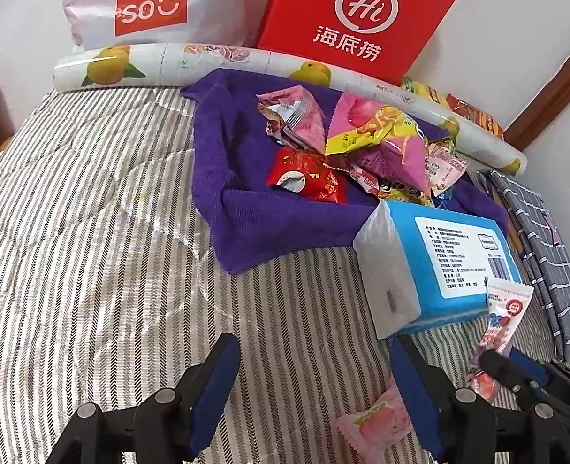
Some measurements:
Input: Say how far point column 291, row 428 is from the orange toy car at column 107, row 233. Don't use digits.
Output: not found
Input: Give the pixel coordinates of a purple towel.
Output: column 236, row 202
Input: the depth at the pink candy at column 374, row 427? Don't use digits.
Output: thirteen centimetres
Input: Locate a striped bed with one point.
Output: column 86, row 244
